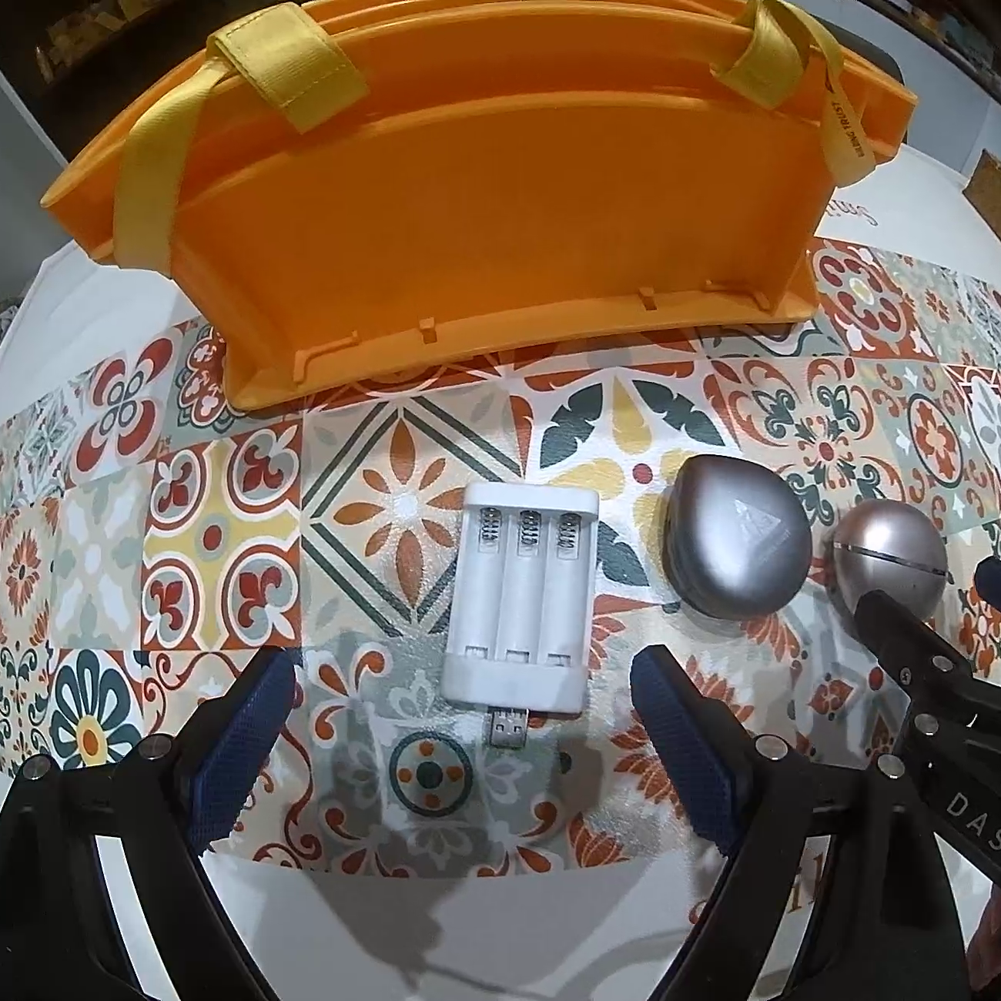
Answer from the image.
The white battery charger is the target; the vertical direction the orange crate near (x=500, y=193) needs to travel in the image is down.
In image terms, the vertical direction the orange crate near (x=500, y=193) must move to reach the grey pebble-shaped case near (x=738, y=545) is down.
If the robot picked up the orange crate near (x=500, y=193), it would carry it to the grey pebble-shaped case near (x=738, y=545) by moving it to the right in the frame.
Compared with the white battery charger, the grey pebble-shaped case near (x=738, y=545) sits to the right in the photo.
